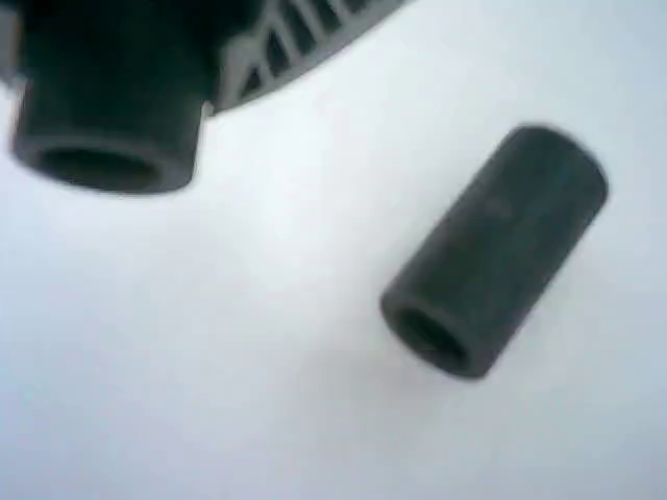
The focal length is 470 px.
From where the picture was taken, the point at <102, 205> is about 6.6 inches away.
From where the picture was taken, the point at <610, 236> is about 6.4 inches away.
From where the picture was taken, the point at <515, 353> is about 7.0 inches away.
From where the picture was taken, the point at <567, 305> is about 6.7 inches away.
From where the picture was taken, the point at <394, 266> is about 6.7 inches away.
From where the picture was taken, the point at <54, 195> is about 6.6 inches away.
